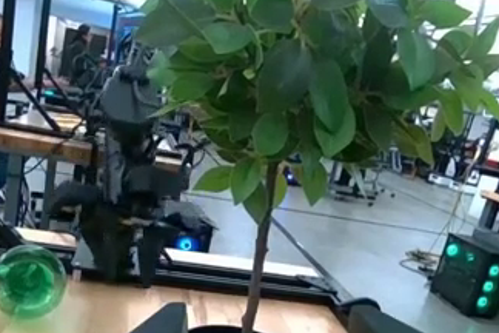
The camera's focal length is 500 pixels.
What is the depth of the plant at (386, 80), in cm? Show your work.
Actual span ≈ 17.5 cm
Endpoints: (215, 147), (497, 38)
Span in the image = √((497 - 215)² + (147 - 38)²) = 302 px
Depth = focal length · actual span / span in the image = 500 · 17.5 / 302 = 29.0 cm
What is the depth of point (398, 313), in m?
3.213
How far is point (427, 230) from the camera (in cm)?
512.7
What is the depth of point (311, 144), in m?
0.272
